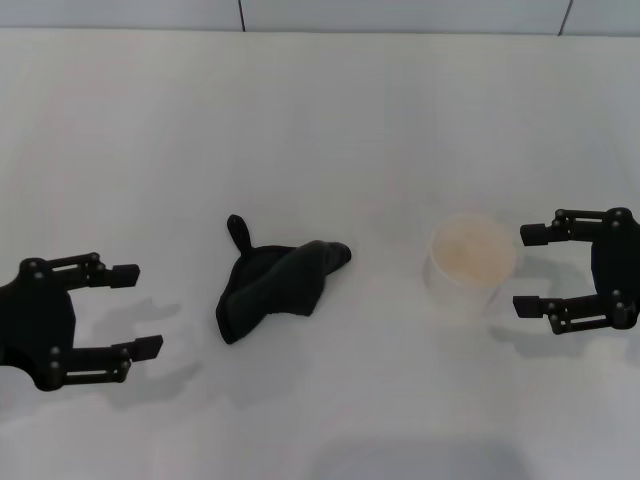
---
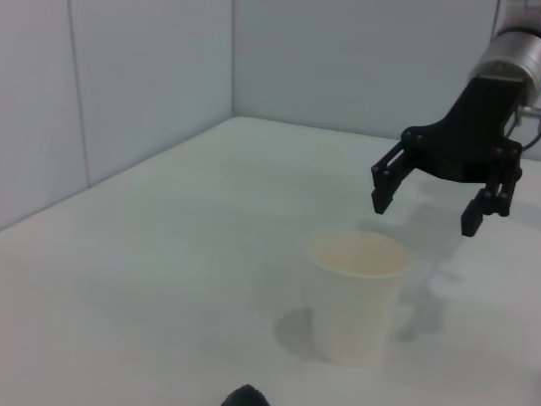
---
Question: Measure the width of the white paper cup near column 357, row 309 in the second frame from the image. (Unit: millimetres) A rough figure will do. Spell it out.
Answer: sixty-two millimetres

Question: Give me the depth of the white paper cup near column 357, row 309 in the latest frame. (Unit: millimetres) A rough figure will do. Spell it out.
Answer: four hundred seventeen millimetres

